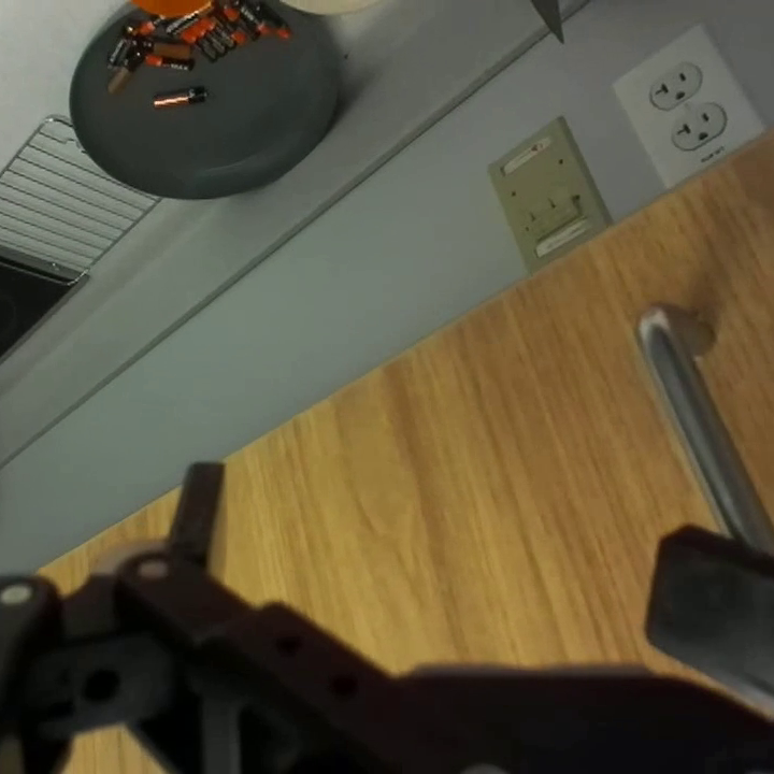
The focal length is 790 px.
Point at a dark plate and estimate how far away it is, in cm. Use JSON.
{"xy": [215, 148], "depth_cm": 81.4}
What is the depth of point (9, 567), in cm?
113.9
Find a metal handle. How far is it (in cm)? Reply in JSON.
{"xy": [726, 482], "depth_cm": 14.4}
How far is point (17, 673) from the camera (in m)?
0.094
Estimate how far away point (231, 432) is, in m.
0.860
